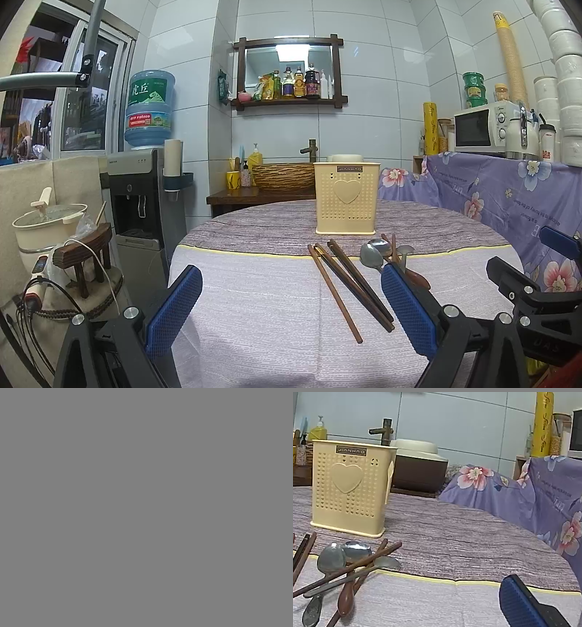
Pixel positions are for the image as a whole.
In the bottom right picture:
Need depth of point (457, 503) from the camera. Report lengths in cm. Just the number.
101.8

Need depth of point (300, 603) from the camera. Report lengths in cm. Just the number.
23.4

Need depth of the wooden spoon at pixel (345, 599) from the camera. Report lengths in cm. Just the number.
23.9

